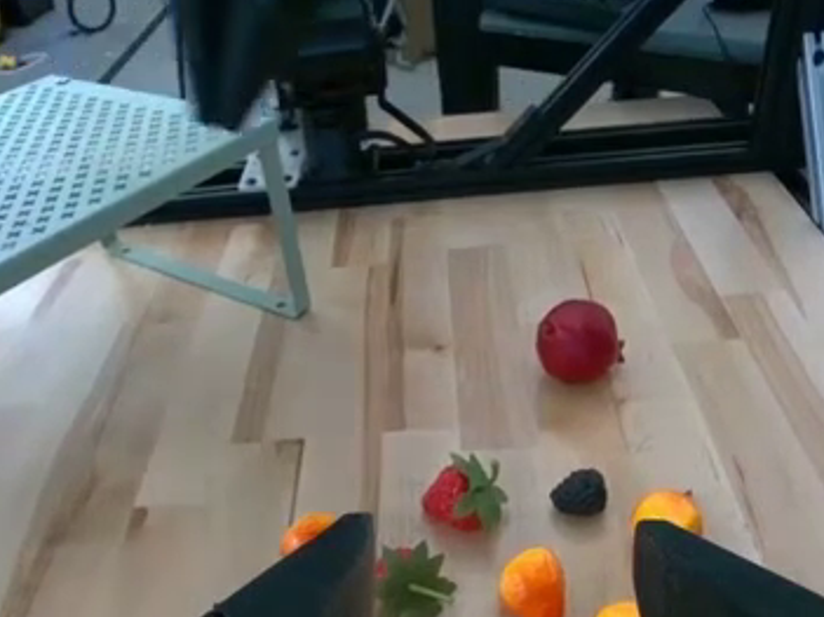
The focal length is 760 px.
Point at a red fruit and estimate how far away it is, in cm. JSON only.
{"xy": [578, 346], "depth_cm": 42.3}
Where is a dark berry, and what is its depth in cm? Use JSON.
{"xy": [578, 498], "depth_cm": 36.3}
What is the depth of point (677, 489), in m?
0.380
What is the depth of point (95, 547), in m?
0.383
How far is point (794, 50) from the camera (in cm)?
56.6
